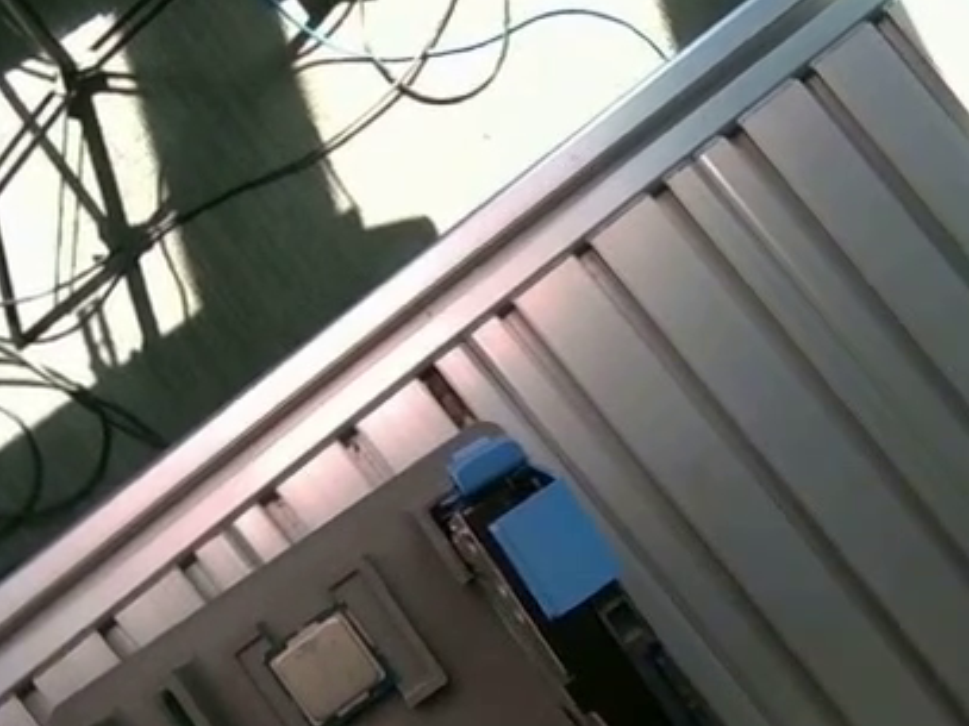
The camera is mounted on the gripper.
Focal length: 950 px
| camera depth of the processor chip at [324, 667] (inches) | 14 |
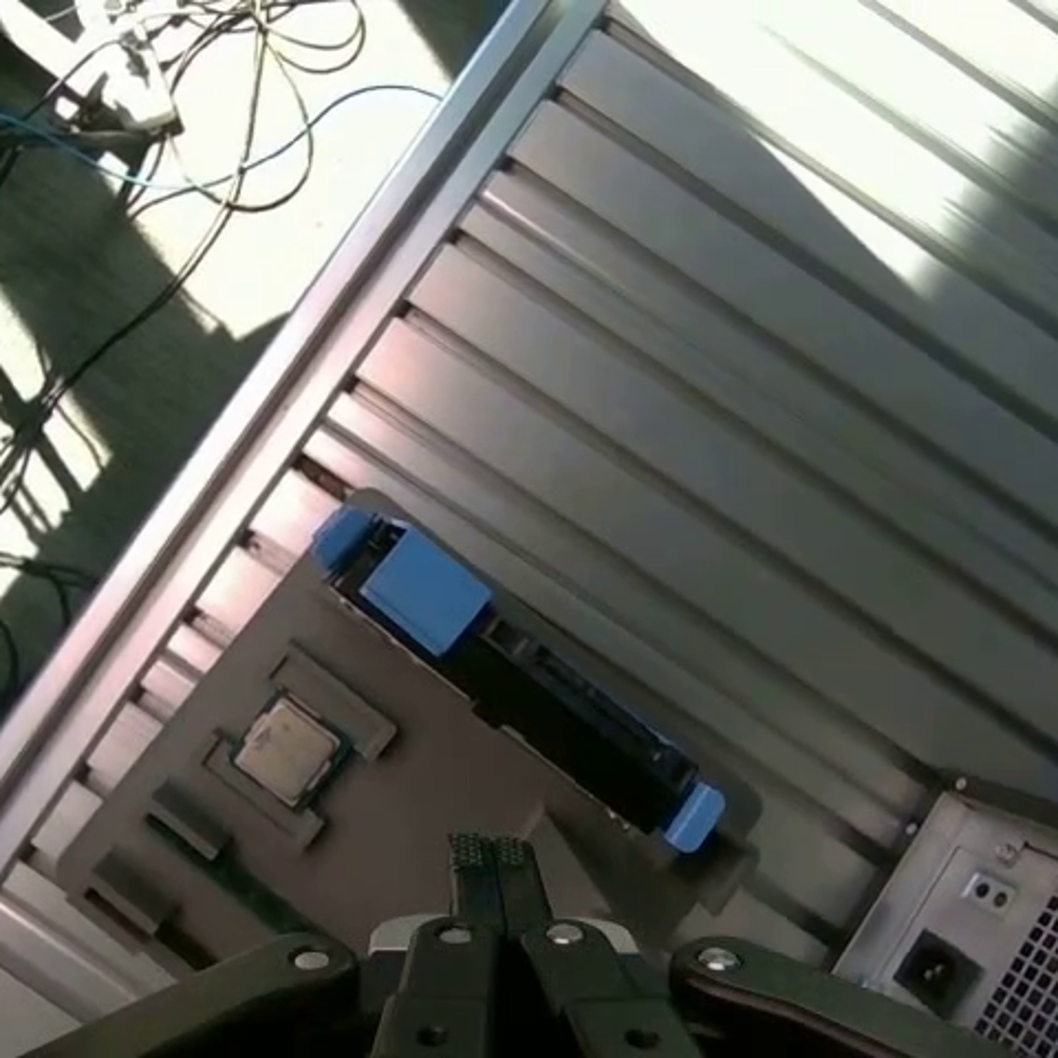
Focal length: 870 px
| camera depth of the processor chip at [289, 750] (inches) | 14 |
